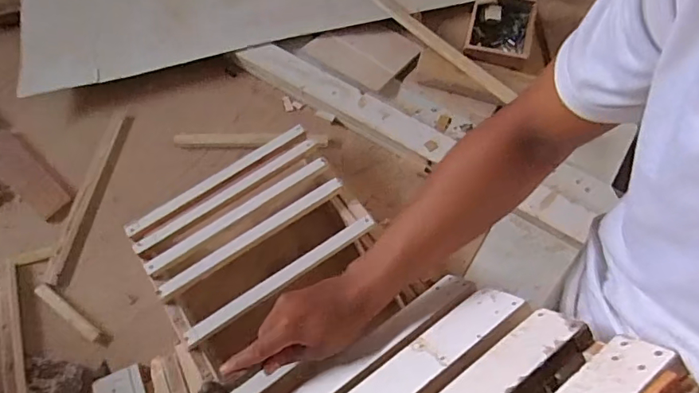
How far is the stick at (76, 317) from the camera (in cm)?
67.3
